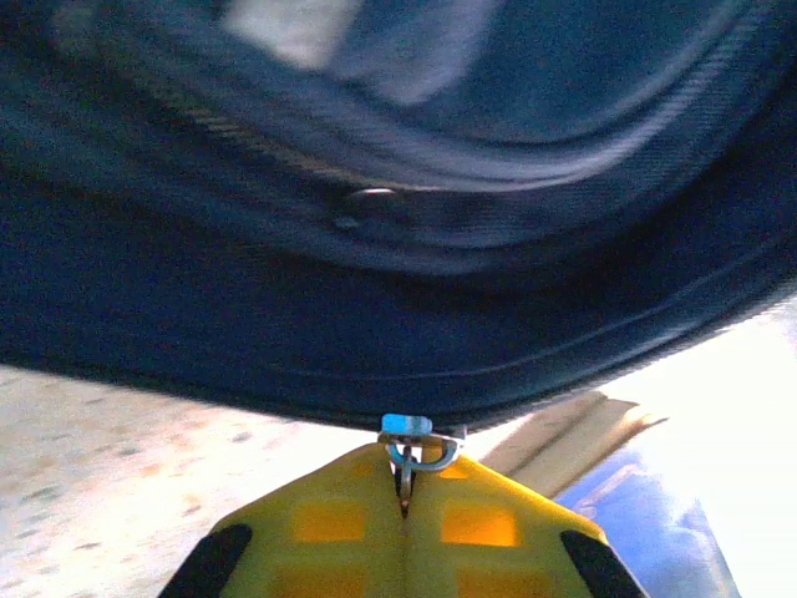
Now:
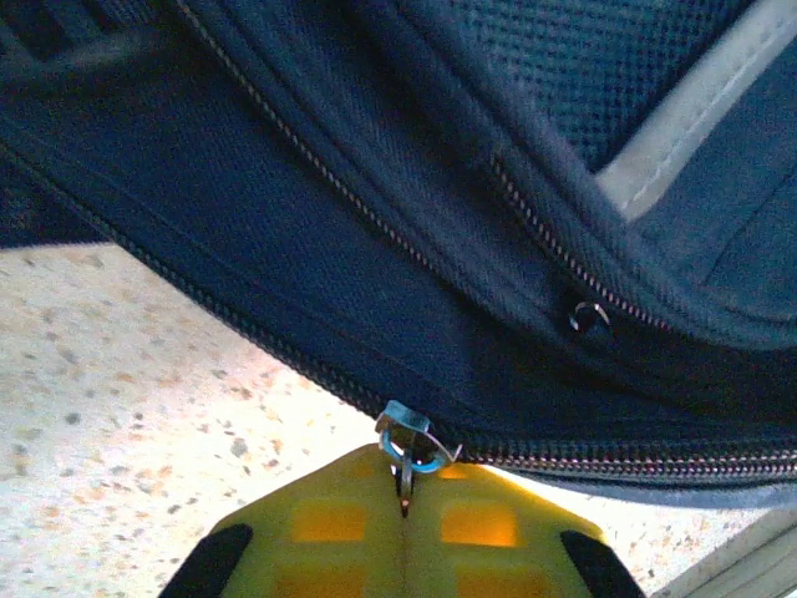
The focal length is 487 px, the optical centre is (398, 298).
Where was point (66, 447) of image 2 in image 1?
out of view
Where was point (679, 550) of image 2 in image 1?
hidden
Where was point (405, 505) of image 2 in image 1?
on the gripper
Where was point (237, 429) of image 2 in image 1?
out of view
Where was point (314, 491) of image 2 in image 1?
on the gripper
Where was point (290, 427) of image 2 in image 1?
out of view
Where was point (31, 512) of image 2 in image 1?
out of view
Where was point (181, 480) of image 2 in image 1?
out of view
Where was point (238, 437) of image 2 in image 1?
out of view
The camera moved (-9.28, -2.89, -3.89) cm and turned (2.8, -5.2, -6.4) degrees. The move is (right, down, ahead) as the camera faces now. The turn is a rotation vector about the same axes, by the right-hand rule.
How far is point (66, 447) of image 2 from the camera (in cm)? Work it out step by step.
Same point in image 1: out of view, so can't triangulate
Estimated depth: about 11.4 cm
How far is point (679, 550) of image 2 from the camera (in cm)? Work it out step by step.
Same point in image 1: hidden, so can't triangulate
Estimated depth: about 16.8 cm
